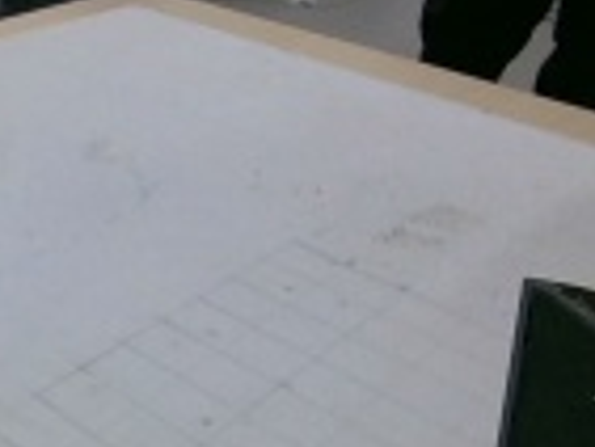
how far is point <23, 398> from point <373, 385> in real life -> 11.0 centimeters.
How far apart are point <217, 398> and point <542, 250> in real space, point to point? -> 17.2 centimeters.
camera to point <373, 385> longer than camera to point <542, 250>? -> No.
I'm trying to figure out how much farther back point <196, 305> is than point <23, 398>. Any idea? -> 6.0 centimeters.
depth from camera for point <35, 305> -> 30.6 centimeters.
I want to know how far point <73, 352> is from the camera. -> 28.7 centimeters.
Find the depth of point <217, 398>. -> 28.0 centimeters.
